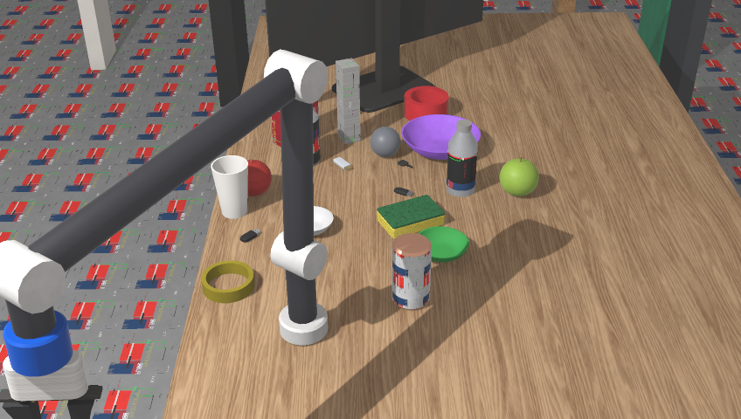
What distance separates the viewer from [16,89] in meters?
3.650

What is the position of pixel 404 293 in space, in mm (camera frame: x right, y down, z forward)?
(57, 144, 1563)

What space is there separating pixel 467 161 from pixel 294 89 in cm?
64.5

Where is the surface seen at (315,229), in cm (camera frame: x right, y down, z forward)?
(-10.8, 3.8, 178.0)

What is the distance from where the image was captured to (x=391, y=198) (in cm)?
187.5

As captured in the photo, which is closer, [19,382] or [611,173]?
[19,382]

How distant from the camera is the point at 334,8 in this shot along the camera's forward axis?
2080mm

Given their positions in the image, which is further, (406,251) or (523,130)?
(523,130)

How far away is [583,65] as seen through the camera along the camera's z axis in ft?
7.861

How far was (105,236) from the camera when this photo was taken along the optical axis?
1061 millimetres

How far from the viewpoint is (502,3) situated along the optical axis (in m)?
4.376

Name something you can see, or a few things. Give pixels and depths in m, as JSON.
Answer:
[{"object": "bottle", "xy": [461, 161], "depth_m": 1.830}, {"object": "monitor", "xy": [365, 35], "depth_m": 2.168}]

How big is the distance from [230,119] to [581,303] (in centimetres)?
74.0

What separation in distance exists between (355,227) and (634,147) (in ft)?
2.264

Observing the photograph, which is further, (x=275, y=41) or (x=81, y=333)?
(x=81, y=333)

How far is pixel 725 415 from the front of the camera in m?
1.375

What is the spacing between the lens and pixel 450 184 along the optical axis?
1.874 m

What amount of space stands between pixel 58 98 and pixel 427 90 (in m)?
1.957
